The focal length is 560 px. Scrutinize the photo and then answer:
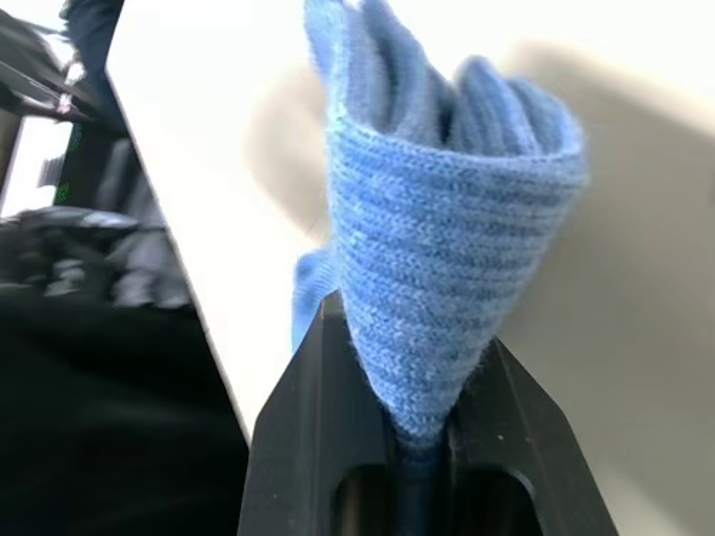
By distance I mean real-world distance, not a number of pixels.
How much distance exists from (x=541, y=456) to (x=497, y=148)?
0.112 feet

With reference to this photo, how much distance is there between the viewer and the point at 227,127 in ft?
0.981

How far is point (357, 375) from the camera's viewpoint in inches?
2.57

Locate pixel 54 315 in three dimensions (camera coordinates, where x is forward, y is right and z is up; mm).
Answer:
(844, -463, -73)

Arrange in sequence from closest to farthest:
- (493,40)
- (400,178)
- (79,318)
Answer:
(400,178) → (493,40) → (79,318)

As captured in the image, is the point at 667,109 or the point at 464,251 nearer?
the point at 464,251

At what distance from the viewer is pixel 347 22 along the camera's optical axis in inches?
3.05

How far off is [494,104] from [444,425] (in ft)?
0.130

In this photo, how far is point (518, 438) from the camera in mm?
61

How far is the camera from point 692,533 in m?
0.095

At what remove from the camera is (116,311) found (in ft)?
2.930

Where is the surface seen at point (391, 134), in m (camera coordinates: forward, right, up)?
(0.064, 0.004, 0.015)

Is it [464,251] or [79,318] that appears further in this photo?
[79,318]

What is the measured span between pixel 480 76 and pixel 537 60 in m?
0.069

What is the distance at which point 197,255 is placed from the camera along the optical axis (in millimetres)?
310

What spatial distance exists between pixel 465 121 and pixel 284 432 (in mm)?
43

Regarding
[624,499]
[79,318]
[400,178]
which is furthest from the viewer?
[79,318]

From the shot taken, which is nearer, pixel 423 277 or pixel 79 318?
pixel 423 277

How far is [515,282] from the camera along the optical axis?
6.2 cm

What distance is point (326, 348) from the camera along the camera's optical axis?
69 millimetres

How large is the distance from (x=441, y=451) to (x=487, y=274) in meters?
0.021

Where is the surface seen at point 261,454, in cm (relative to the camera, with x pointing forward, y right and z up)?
(5.9, -1.0, -1.9)
